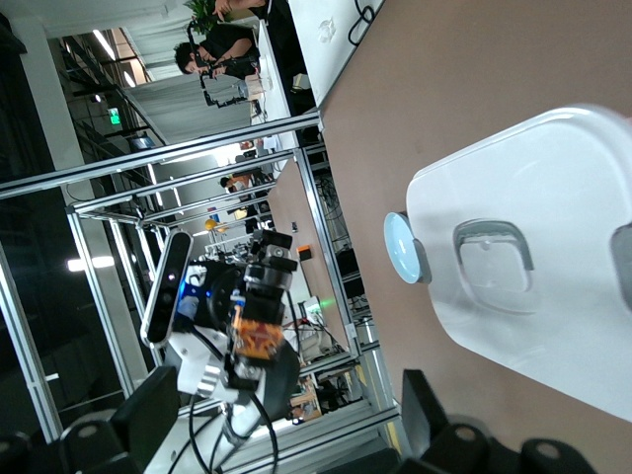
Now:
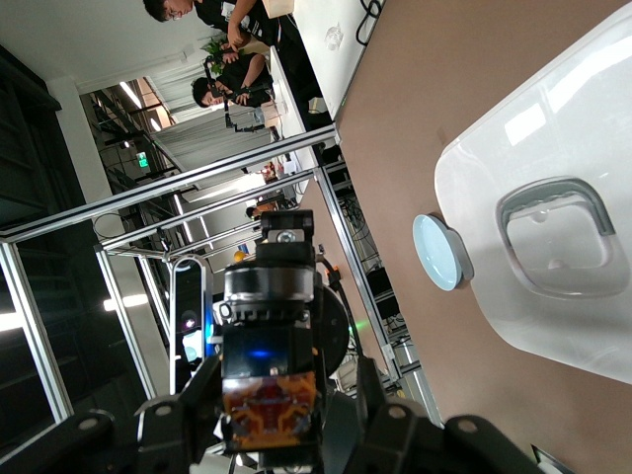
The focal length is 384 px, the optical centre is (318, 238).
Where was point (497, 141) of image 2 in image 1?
[459, 179]
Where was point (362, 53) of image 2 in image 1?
[352, 53]
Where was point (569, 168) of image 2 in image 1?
[508, 215]
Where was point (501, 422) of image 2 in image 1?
[444, 400]
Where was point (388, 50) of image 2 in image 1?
[377, 57]
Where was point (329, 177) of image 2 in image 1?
[308, 158]
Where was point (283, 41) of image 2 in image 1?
[273, 14]
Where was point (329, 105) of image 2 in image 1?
[315, 92]
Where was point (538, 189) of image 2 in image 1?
[485, 224]
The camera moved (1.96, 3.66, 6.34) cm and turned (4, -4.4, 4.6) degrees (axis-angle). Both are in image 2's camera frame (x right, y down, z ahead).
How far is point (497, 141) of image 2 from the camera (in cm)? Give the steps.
Same point in image 1: (459, 179)
Lens distortion: small
Corrected for the turn = (459, 179) rotated by (-4, 4.4, -4.6) degrees = (488, 192)
Shift in y = 192 - 141 = 51 px
Pixels from centre = 192 - 238 = -46 px
Depth = (focal length * move down - pixels from centre * move ahead) / shift = (384 * 3.66 - (-46) * 6.34) / 51 = (1405.44 - (-291.64)) / 51 = 1697.08 / 51 = 33.3 cm
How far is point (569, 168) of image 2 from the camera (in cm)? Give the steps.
Same point in image 1: (508, 215)
Lens distortion: small
Corrected for the turn = (508, 215) rotated by (-4, 4.4, -4.6) degrees = (544, 224)
Shift in y = 224 - 168 = 56 px
Pixels from centre = 224 - 238 = -14 px
Depth = (focal length * move down - pixels from centre * move ahead) / shift = (384 * 3.66 - (-14) * 6.34) / 56 = (1405.44 - (-88.76)) / 56 = 1494.2 / 56 = 26.7 cm
